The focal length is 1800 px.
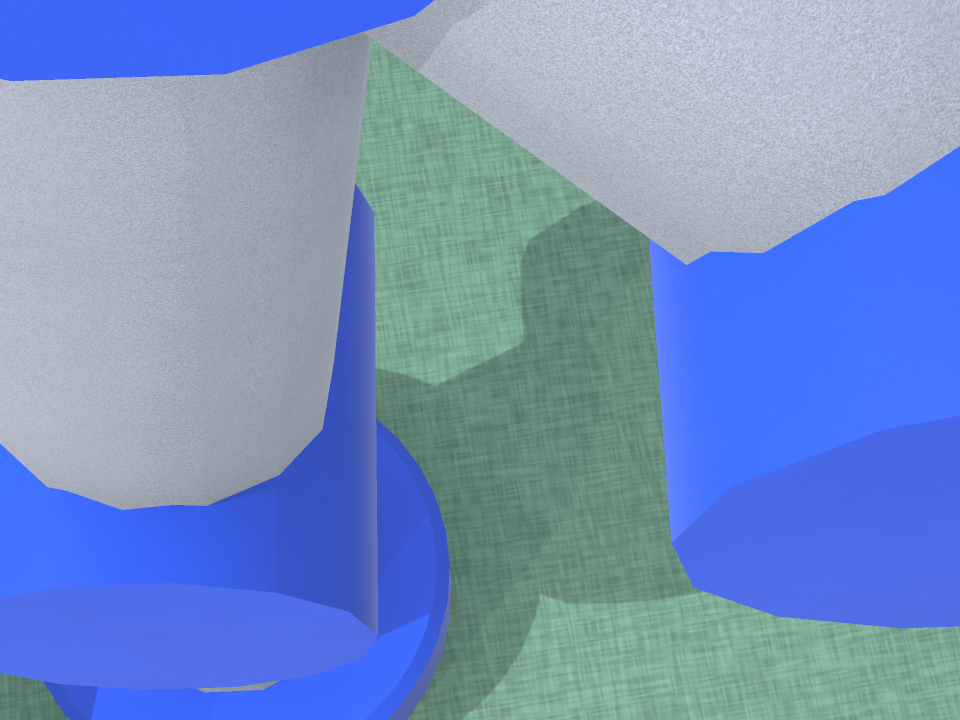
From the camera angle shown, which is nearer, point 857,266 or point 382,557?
point 857,266

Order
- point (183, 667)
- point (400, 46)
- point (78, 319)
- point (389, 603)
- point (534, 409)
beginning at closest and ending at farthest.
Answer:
point (400, 46) < point (78, 319) < point (183, 667) < point (389, 603) < point (534, 409)

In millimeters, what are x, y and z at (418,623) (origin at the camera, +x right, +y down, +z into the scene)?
(-19, 80, 550)

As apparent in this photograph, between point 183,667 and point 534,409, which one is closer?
point 183,667

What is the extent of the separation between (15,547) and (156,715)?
17.4 centimetres

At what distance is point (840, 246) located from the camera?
20.3 centimetres

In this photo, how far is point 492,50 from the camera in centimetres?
18.9

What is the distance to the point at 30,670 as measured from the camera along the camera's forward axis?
438 mm

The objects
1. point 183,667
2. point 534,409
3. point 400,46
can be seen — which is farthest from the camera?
point 534,409

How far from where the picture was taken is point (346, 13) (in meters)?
0.180

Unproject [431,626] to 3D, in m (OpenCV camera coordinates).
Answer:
(-0.015, 0.081, 0.551)

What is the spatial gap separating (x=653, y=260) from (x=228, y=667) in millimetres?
233

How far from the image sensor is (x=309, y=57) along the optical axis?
0.239 meters

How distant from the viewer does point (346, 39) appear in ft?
0.818

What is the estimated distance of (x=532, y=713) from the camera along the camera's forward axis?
0.574 m

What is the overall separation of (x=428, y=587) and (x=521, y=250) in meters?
0.140

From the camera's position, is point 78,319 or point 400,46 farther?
point 78,319

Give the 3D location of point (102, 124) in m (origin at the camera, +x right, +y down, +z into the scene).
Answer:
(-0.048, -0.030, 0.231)

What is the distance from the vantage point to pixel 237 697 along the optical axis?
0.541m

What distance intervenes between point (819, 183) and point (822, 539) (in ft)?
0.169

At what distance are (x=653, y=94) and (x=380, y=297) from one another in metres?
0.441

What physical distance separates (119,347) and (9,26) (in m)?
0.122

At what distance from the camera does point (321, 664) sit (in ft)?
1.448
